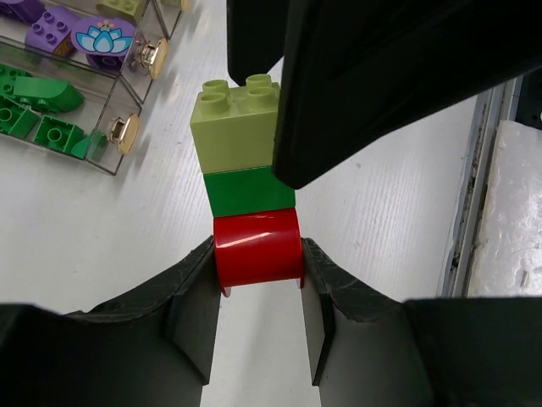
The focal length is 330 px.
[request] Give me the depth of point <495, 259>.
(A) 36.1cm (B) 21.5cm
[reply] (A) 36.1cm
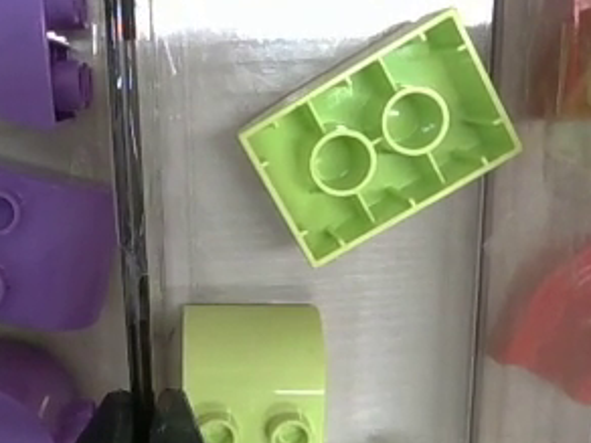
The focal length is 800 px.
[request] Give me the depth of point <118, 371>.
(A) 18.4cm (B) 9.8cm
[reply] (A) 18.4cm
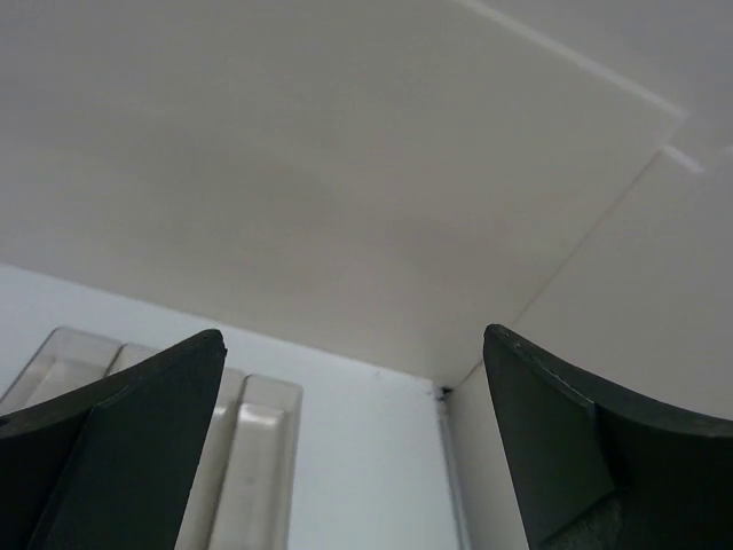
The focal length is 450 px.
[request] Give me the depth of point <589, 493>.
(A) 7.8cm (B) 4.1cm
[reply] (A) 7.8cm
